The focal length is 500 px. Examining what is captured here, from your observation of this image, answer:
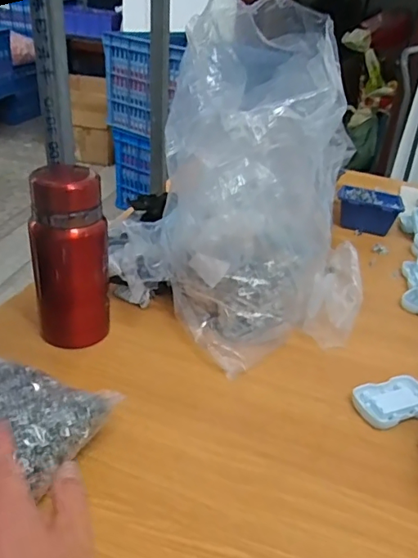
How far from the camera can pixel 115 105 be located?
2608mm

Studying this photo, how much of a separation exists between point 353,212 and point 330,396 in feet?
1.592

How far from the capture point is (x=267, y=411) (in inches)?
20.90

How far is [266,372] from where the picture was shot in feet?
1.922

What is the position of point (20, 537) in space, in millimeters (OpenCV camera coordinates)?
(-104, 141, 268)

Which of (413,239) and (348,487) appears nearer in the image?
(348,487)

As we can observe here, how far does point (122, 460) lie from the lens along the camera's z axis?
1.513ft

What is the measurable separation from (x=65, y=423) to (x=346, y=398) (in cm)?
31.6

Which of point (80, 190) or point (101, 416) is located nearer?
point (101, 416)

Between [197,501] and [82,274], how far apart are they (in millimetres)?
277

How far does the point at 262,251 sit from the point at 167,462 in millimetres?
266

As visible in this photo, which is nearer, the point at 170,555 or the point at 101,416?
the point at 170,555

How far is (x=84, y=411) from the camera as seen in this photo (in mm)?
422

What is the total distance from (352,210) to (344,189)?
10.3cm

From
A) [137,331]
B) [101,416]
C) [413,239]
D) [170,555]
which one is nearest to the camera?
[170,555]

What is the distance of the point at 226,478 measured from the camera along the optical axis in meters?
0.452

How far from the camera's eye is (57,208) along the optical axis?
51.9cm

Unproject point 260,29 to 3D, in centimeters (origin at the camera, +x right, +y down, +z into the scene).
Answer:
(6.2, -29.9, 60.3)

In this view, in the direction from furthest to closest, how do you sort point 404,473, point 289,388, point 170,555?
1. point 289,388
2. point 404,473
3. point 170,555

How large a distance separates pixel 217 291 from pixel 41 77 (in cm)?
30.9

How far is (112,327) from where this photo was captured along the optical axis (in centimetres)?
63.1

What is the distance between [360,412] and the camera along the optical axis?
0.539 metres

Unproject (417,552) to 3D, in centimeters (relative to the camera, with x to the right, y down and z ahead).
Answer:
(17.6, 23.0, 40.9)
